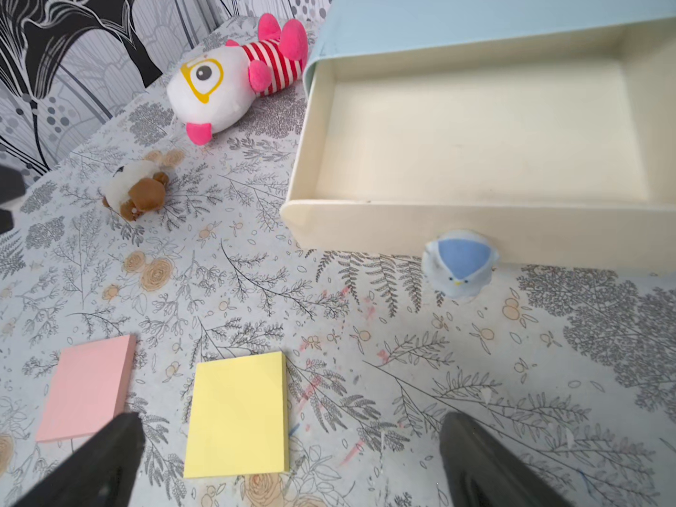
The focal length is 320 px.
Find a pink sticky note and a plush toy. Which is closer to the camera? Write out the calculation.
Pink sticky note: at (87, 391), depth ≈ 29.7 cm
Plush toy: at (217, 83), depth ≈ 40.1 cm
Depths: 29.7 < 40.1
Closer to the camera: pink sticky note
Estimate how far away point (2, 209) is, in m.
0.272
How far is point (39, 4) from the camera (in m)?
0.507
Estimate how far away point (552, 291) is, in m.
0.240
